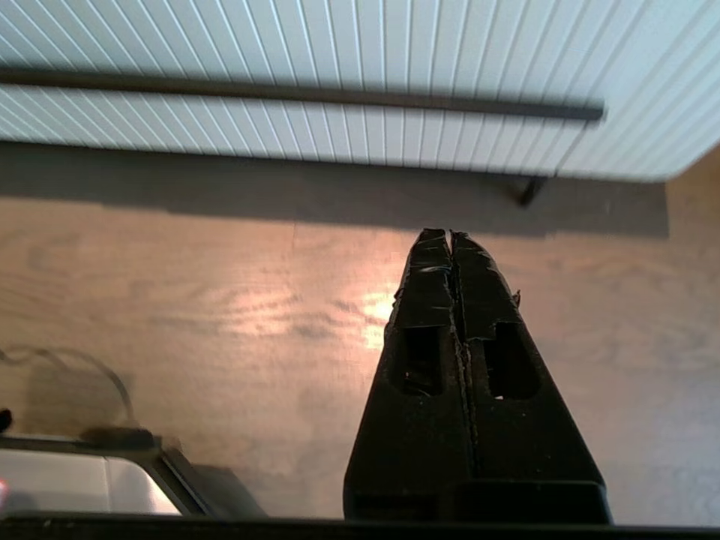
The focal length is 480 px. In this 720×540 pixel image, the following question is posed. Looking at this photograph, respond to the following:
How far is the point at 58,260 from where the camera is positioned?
73.3 cm

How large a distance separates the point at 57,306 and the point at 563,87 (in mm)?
710

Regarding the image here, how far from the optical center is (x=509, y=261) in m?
0.686

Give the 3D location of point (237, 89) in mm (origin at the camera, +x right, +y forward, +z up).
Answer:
(-119, 485, 177)

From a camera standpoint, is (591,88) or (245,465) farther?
(245,465)

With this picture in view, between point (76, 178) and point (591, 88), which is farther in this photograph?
point (76, 178)

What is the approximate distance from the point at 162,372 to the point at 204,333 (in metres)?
0.074

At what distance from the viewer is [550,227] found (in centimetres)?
69.4

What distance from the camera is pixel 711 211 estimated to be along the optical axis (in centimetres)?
68.1

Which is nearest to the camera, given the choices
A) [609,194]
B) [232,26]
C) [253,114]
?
[232,26]

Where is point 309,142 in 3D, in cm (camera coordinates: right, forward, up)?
(-5.9, 58.7, 15.2)

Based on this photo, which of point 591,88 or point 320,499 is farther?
point 320,499

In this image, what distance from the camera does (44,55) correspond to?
474mm

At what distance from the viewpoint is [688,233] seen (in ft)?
2.213

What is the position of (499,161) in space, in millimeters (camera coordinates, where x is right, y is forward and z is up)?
(172, 583, 133)

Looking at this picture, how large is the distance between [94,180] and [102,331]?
234 mm

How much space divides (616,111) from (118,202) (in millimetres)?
684

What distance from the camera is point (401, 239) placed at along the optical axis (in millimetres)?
709

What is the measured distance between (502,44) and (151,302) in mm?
568

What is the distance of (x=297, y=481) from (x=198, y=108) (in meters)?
0.465

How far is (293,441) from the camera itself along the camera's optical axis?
2.108 ft

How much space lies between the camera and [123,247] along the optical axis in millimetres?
733

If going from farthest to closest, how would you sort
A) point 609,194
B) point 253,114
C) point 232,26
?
point 609,194 > point 253,114 > point 232,26
